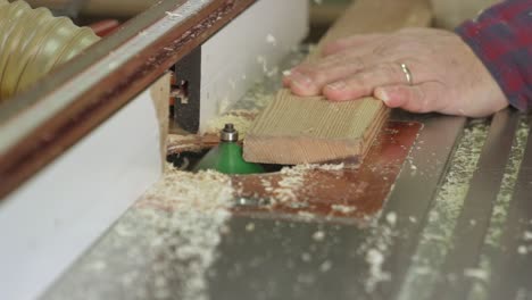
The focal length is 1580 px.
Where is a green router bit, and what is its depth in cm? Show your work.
Location: (227, 156)
Edges: (210, 150), (263, 168)
Size in the image = √((263 − 210)² + (168 − 150)²) = 56 px
Real size ≈ 4.2 cm
Depth = focal length × real size / size in the image = 1580 × 4.2 / 56 = 118.5 cm
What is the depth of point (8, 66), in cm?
113.3
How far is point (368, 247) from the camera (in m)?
1.054
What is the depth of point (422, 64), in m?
1.318
